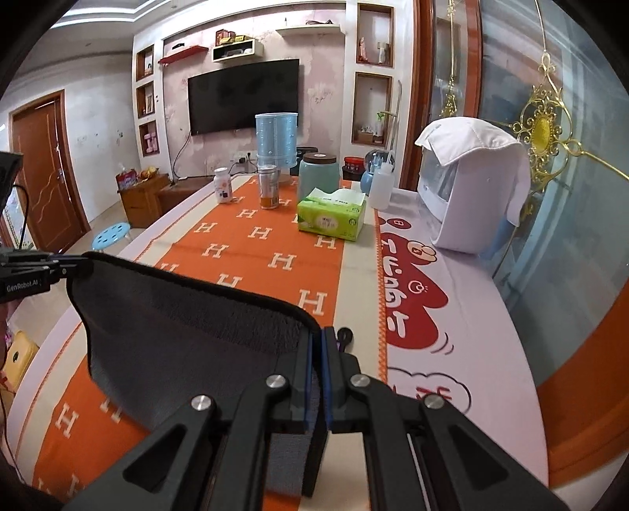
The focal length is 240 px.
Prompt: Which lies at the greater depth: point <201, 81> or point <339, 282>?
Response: Point <201, 81>.

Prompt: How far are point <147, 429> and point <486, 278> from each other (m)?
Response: ~0.604 meters

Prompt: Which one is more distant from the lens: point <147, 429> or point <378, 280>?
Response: Point <378, 280> is the farther one.

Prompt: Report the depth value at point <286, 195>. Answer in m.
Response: Somewhere near 0.699 meters.

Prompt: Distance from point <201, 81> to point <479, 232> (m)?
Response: My estimate is 2.436 meters.

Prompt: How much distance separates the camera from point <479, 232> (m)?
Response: Looks like 0.432 meters.

